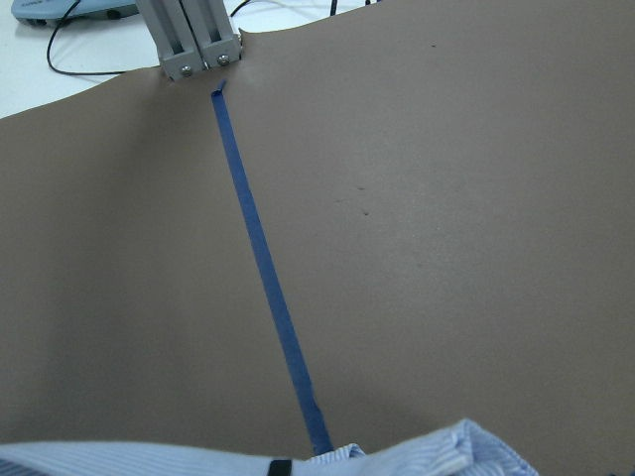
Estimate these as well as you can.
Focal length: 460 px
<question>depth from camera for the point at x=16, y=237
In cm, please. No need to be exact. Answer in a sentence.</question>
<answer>The scene depth at the point at x=16, y=237 is 33 centimetres.</answer>
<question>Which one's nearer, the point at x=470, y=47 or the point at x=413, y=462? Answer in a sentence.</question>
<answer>When the point at x=470, y=47 and the point at x=413, y=462 are compared by distance to the camera, the closer is the point at x=413, y=462.</answer>
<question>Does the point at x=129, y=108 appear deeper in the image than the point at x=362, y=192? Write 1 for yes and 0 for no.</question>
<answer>1</answer>
